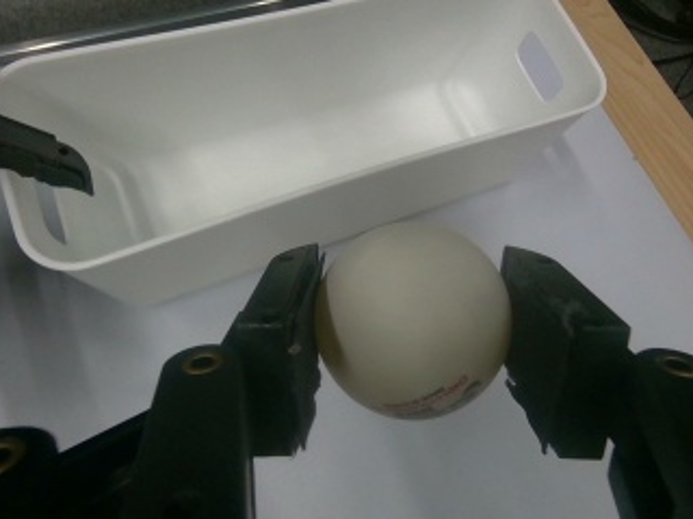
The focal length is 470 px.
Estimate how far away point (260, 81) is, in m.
0.261
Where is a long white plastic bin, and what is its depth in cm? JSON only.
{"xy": [273, 130], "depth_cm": 30.5}
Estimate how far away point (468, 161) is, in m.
0.239
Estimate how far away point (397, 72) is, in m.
0.307
